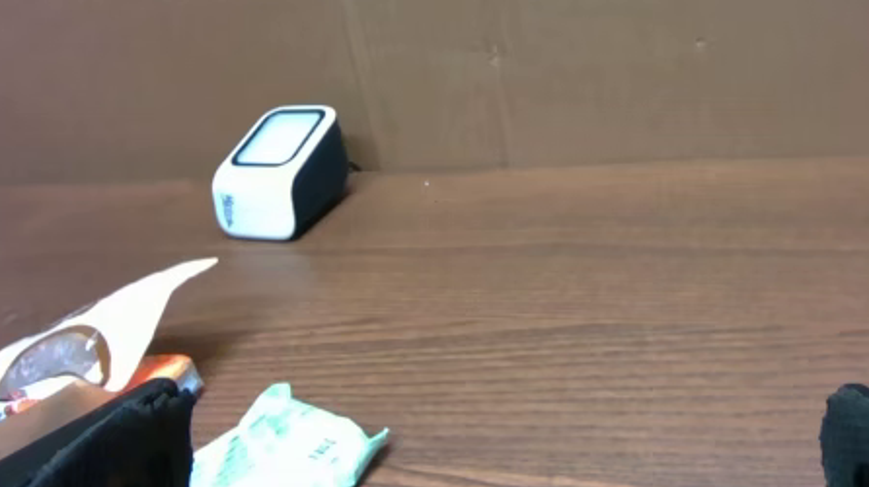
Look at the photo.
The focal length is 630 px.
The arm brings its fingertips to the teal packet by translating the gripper 4.7 in left, 7.2 in down and 5.9 in forward.
